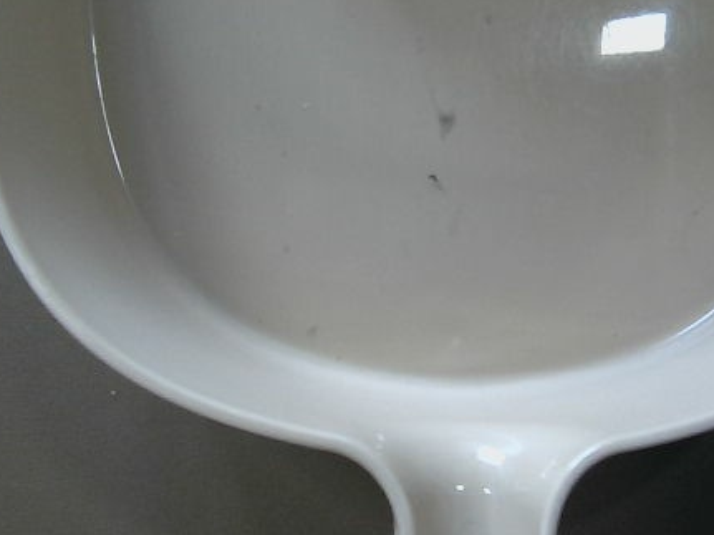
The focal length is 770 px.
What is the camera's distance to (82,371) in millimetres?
211

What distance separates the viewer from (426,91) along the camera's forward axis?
215 millimetres

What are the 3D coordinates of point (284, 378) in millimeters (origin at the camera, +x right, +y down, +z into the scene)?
(-18, 28, 195)

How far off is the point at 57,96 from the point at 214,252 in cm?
5.5

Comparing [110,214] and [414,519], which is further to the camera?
[110,214]

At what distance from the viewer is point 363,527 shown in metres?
0.201

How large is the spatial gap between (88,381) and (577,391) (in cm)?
12.8

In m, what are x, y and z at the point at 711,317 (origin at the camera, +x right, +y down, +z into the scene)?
(0.096, 0.013, 0.200)

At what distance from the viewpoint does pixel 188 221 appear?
21.3cm

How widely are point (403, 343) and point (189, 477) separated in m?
0.067

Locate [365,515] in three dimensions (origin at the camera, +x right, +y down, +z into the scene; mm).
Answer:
(2, 66, 201)

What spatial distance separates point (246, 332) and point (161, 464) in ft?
0.136

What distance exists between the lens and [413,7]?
0.717 ft

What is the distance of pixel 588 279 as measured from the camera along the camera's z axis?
20.5 cm

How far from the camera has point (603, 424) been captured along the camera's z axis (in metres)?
0.168

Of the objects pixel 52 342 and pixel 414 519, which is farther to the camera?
pixel 52 342

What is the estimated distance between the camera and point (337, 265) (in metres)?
0.209

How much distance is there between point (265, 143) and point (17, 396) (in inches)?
3.71

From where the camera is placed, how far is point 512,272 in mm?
206

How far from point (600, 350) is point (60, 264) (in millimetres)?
136

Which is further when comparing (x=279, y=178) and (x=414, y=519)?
(x=279, y=178)
